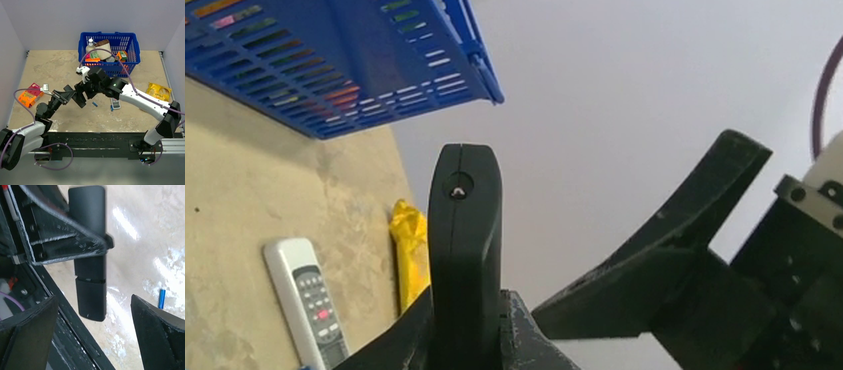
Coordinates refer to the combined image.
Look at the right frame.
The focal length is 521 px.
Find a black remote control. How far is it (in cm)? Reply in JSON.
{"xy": [465, 266], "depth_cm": 8.8}
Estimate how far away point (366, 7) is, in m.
0.35
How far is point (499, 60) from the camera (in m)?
0.91
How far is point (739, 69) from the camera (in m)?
0.82
